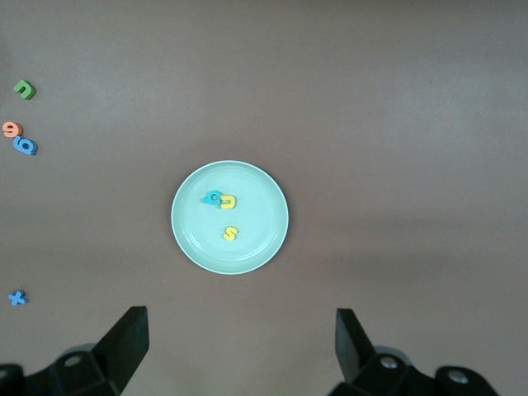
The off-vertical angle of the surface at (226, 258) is 71°.
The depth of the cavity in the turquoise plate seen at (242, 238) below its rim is 1.7 centimetres.
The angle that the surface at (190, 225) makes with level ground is 15°.
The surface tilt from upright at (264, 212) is 84°.
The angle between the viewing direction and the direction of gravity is 10°.
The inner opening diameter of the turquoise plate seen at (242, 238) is 18.7 centimetres.
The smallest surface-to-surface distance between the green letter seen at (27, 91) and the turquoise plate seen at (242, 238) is 28.2 centimetres.
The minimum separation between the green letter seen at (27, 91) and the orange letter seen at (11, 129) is 4.3 centimetres.
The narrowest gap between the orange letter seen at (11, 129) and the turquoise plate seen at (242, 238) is 27.9 centimetres.
